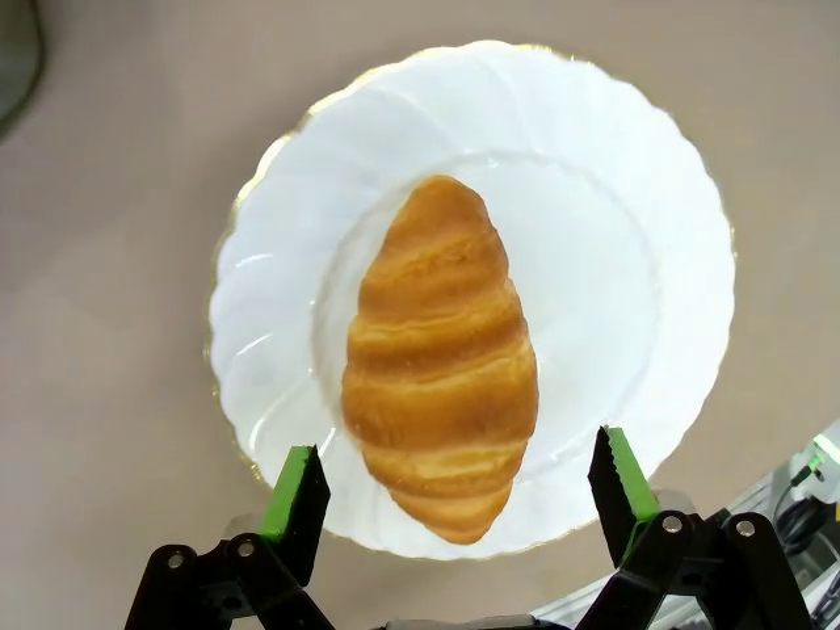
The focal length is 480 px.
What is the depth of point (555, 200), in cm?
16.9
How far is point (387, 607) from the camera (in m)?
0.25
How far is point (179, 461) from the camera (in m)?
0.19
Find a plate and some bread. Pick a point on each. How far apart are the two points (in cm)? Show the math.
Plate: pixel (601, 200), depth ≈ 17.2 cm
Bread: pixel (439, 386), depth ≈ 14.5 cm
Difference in the image plane ≈ 9.3 cm
Depth difference = 17.2 − 14.5 = 2.7 cm
Total distance = √(difference in the image plane² + depth difference²) = √(9.3² + 2.7²) = 9.7 cm
